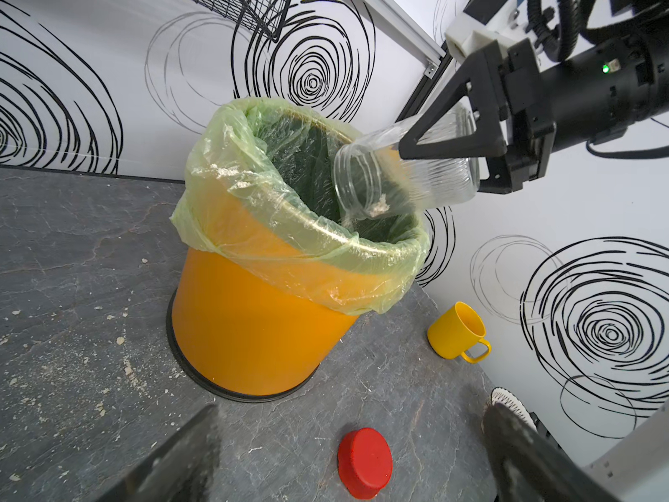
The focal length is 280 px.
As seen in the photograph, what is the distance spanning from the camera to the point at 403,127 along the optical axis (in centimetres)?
24.5

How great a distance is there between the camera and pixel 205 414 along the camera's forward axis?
89 mm

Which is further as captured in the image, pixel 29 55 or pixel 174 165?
pixel 174 165

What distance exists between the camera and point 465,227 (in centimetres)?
70.3

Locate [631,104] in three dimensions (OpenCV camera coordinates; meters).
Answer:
(0.192, -0.089, 0.169)

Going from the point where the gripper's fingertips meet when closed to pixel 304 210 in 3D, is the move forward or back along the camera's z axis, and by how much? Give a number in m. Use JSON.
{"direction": "forward", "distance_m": 0.111}

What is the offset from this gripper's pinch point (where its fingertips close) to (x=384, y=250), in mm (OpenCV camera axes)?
(35, -52, 132)

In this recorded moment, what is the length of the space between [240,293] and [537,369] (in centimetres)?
68.7

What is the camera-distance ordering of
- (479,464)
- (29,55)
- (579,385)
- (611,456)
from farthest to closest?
(579,385) → (479,464) → (29,55) → (611,456)

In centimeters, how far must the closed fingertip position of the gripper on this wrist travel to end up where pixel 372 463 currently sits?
32.8

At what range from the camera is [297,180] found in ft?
1.286

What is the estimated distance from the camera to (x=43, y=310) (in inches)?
12.93

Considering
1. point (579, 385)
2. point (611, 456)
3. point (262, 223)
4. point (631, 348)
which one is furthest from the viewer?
point (579, 385)

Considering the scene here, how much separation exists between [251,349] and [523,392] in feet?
2.181

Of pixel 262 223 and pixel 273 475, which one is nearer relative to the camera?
pixel 262 223

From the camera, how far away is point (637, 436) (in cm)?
27.1

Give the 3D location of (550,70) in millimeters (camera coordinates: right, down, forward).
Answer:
(154, -120, 190)

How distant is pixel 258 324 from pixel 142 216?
325 mm

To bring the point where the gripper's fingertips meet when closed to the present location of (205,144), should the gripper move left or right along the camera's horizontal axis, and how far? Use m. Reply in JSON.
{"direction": "left", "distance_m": 0.100}

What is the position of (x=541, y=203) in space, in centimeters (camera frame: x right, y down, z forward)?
(45.3, -9.8, 58.4)

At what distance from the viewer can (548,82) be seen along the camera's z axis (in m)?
0.187

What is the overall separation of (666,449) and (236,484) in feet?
1.399

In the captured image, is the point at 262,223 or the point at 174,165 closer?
the point at 262,223

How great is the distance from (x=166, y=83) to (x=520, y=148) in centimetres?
53.1

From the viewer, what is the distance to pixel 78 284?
1.188 feet

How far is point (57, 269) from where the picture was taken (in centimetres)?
36.2

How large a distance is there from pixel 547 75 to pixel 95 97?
580mm
